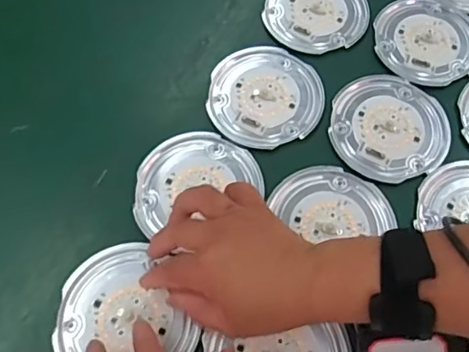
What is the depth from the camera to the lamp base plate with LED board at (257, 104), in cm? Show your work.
Edges: (205, 102), (325, 102)
Real span parallel to the image plane ~ 11.1 cm
Span in the image = 325 - 205 = 120 px
Focal length ~ 540 px
Distance = focal length * real span / span in the image = 540 * 11.1 / 120 = 50.0 cm
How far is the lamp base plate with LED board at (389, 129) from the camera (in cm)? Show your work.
Edges: (328, 129), (451, 129)
Real span parallel to the image plane ~ 11.0 cm
Span in the image = 451 - 328 = 123 px
Distance = focal length * real span / span in the image = 540 * 11.0 / 123 = 48.3 cm
